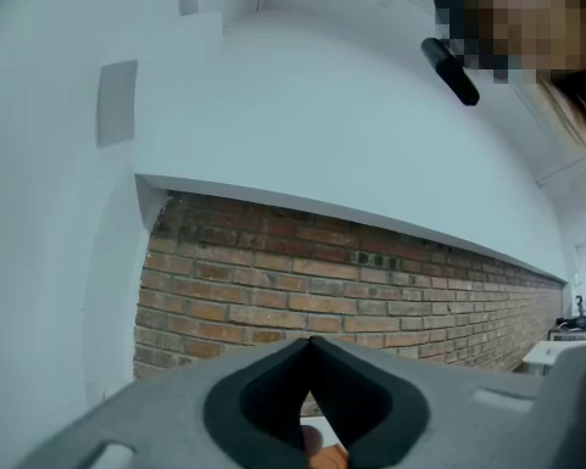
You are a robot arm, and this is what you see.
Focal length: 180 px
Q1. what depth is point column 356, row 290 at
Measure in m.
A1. 0.590 m from the camera.

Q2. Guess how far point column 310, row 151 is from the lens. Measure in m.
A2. 0.537 m from the camera.

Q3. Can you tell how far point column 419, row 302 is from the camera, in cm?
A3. Close to 61.4 cm.

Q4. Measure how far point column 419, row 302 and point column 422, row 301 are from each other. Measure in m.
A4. It comes to 0.016 m.

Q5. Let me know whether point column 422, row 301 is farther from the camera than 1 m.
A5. no

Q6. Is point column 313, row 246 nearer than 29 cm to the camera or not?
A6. no

